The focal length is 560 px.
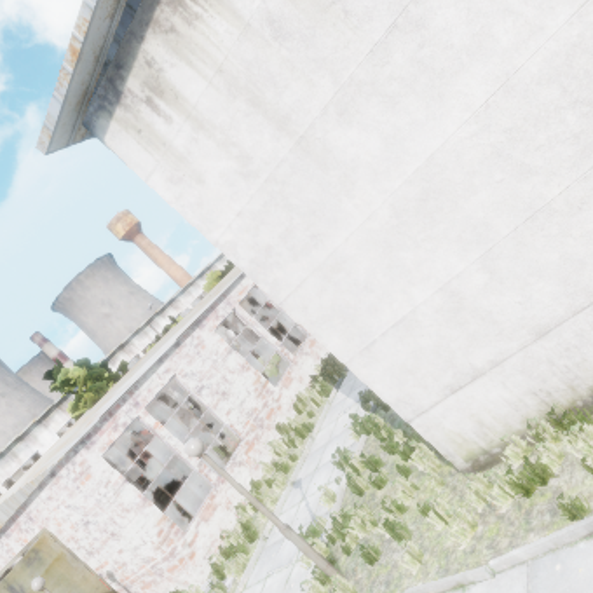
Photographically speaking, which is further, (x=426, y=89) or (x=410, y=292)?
(x=410, y=292)

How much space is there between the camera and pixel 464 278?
23.6ft

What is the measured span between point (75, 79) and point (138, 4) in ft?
4.30

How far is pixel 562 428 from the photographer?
24.7 ft

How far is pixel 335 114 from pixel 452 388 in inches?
166

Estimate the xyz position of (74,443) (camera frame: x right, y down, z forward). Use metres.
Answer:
(-5.93, 3.84, 15.57)

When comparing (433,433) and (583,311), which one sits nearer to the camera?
(583,311)

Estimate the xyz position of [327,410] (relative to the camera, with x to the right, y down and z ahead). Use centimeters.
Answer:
(96, 346, 1785)

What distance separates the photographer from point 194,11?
671 cm

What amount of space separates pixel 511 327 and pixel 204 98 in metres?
5.06

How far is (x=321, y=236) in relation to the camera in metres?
7.67

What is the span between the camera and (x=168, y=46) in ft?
23.2

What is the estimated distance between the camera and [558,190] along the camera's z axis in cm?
622

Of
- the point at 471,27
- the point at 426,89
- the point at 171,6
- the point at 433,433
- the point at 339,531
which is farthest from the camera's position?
the point at 339,531

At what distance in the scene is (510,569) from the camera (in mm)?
6874

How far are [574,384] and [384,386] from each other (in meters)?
2.60

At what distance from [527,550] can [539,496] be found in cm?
87

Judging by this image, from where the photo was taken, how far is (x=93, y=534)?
1662cm

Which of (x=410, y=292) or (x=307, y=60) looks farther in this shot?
(x=410, y=292)

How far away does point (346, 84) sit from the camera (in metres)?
6.49

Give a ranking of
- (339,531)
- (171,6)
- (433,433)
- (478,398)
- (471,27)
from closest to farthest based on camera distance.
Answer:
(471,27)
(171,6)
(478,398)
(433,433)
(339,531)

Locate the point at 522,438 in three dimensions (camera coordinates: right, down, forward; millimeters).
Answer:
(3212, 1974, 8124)

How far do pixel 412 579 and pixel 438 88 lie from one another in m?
6.69
